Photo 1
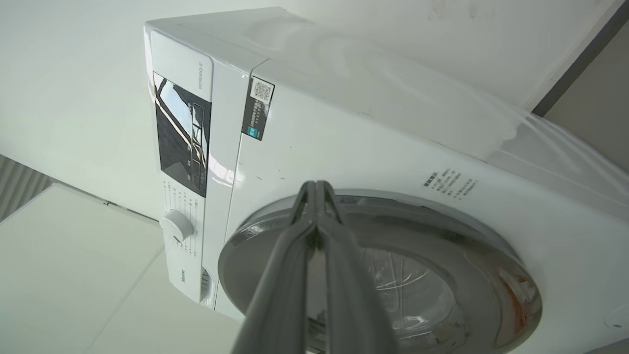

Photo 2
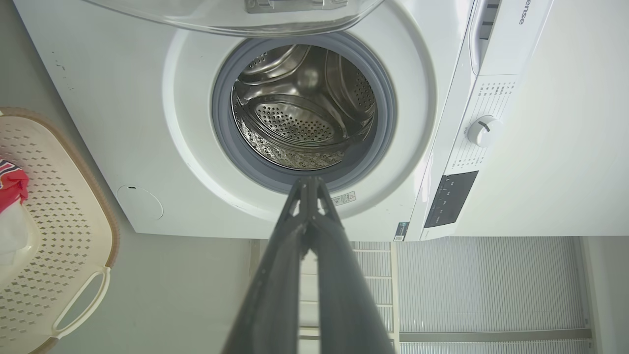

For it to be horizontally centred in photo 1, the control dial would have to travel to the right.
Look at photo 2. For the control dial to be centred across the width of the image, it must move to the left.
